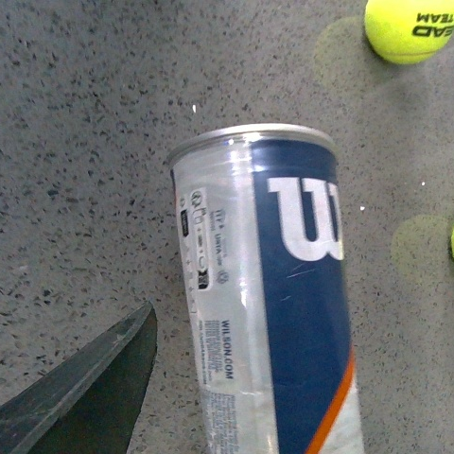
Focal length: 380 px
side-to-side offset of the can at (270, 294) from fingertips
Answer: Left 1.1 cm.
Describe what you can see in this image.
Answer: A silver, dark blue and orange Wilson can is on a speckled grey surface, with a tennis ball at the top right, part of another at the right edge, and a dark object at the lower left.
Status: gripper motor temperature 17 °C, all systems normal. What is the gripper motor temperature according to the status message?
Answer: The gripper motor temperature is 17 °C.
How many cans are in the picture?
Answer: There is one can.
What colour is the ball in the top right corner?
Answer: The ball is yellow-green.
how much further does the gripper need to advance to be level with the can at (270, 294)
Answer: ~1.6 cm.
